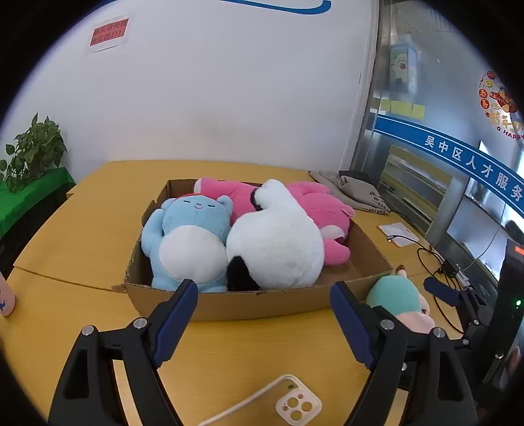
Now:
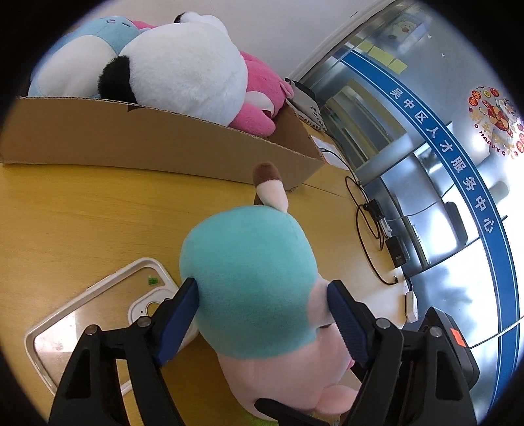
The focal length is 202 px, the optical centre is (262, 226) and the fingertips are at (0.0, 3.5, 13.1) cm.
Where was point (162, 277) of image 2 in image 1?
[297, 383]
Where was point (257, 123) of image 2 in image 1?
[335, 255]
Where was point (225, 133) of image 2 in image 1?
[319, 288]
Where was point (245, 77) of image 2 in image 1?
[319, 239]
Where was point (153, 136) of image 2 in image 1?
[274, 301]
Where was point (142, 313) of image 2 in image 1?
[284, 405]
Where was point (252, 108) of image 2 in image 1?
[328, 243]
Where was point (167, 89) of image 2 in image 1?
[277, 276]
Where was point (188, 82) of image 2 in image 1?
[289, 268]
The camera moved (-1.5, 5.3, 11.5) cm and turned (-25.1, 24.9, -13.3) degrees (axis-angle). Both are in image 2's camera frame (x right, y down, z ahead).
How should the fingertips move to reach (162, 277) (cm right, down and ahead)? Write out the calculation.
In image 1: (297, 383)
Lens distortion: too large to triangulate
Estimated depth ≈ 14.9 cm
Right of the camera ≈ -8.3 cm
Down from the camera ≈ 4.2 cm
From the fingertips = (right, down, depth) - fingertips = (-8.3, 4.2, 14.9) - (0.0, 3.5, 13.1) = (-8.3, 0.7, 1.8) cm
Is that point where the fingertips would close? no
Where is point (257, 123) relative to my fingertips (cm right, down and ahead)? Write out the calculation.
In image 1: (335, 255)
Lens distortion: too large to triangulate
Estimated depth ≈ 28.2 cm
Right of the camera ≈ -0.9 cm
Down from the camera ≈ -15.9 cm
From the fingertips = (right, down, depth) - fingertips = (-0.9, -15.9, 28.2) - (0.0, 3.5, 13.1) = (-0.9, -19.4, 15.1) cm
Is that point where the fingertips would close? no
